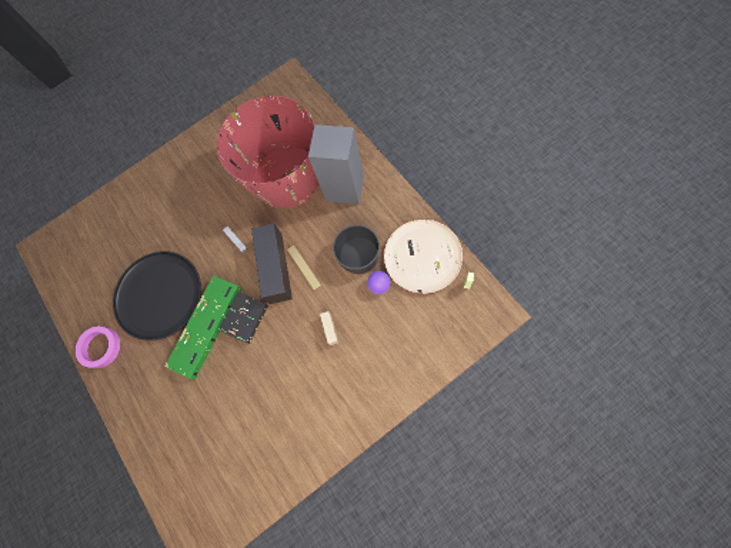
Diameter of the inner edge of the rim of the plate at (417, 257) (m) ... 0.20
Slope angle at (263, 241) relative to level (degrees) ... 0
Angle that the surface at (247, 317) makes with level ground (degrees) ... 1
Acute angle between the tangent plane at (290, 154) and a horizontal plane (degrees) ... 2
